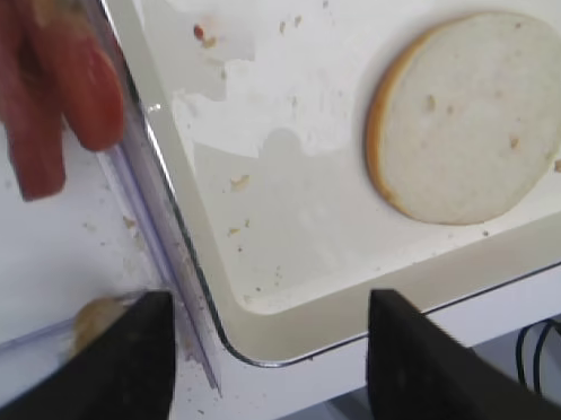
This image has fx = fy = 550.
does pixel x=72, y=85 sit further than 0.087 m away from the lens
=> yes
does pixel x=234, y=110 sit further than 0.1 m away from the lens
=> yes
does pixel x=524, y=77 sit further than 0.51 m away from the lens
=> no
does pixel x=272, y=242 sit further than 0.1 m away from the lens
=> yes
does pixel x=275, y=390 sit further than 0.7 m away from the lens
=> no
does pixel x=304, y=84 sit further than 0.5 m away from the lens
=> no
